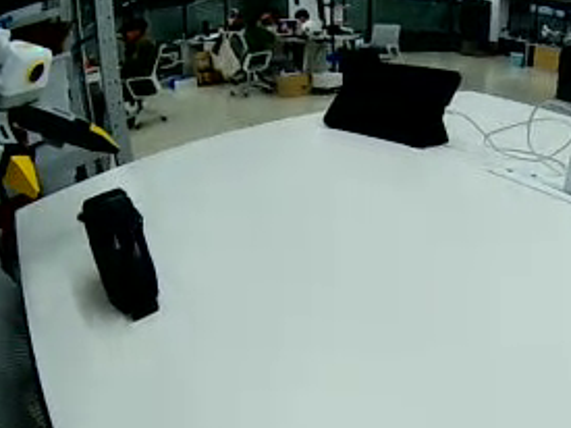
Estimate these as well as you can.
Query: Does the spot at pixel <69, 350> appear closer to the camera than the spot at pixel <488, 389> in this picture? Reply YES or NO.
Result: NO
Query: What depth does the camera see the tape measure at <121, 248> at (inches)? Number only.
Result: 13.1
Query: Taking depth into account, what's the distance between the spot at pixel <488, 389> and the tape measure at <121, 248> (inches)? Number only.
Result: 11.3
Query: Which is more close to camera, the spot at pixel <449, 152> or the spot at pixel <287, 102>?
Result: spot at pixel <449, 152>
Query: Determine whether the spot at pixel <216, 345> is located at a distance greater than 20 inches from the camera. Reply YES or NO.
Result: NO
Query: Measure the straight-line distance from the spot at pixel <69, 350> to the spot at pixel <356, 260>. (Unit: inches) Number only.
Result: 10.1
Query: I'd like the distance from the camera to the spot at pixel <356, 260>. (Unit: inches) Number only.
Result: 15.2
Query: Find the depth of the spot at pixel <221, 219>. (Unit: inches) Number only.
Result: 19.2
